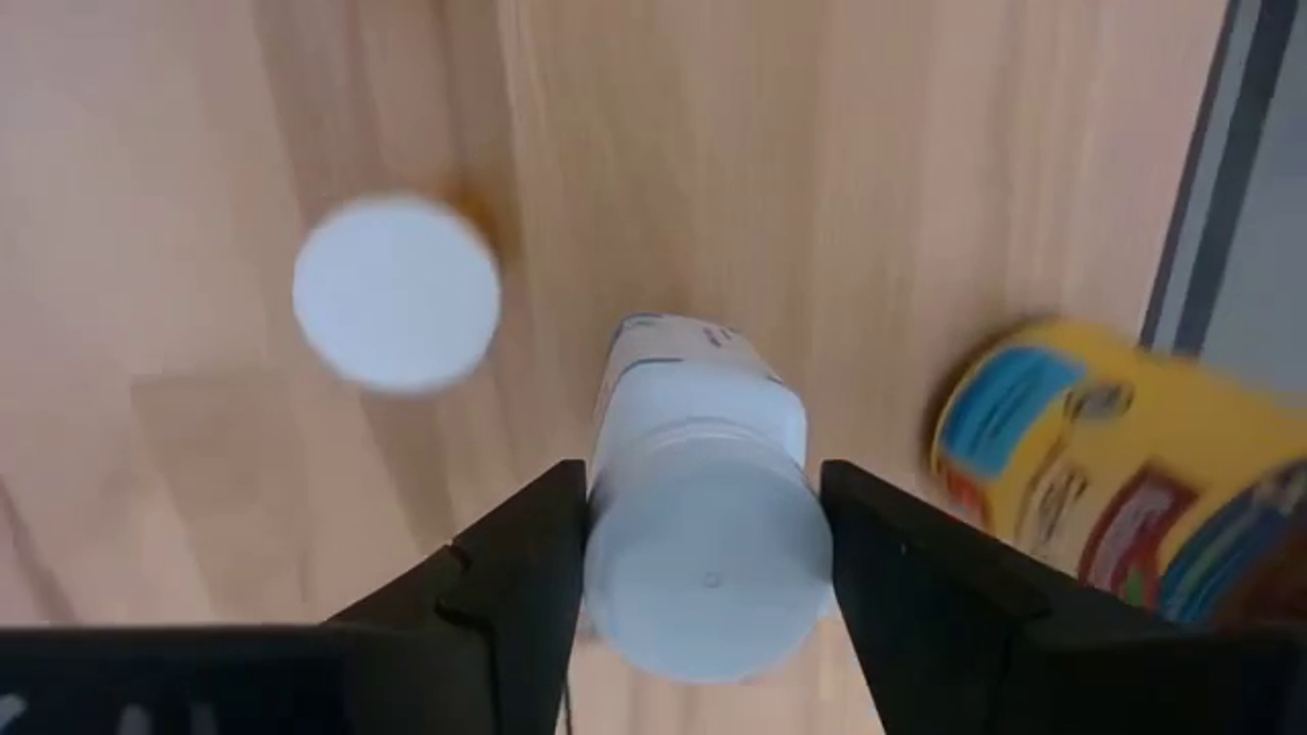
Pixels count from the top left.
From the camera's viewpoint, on which side of the white cap seen at 397,276 is the small white bottle seen at 709,533 located: left or right? right
If I'm facing the camera, should I look to my left or right of the white cap seen at 397,276 to find the small white bottle seen at 709,533? left
Suppose the small white bottle seen at 709,533 and the white cap seen at 397,276 traded spots. Would the small white bottle seen at 709,533 then be farther from the camera than the white cap seen at 397,276? yes
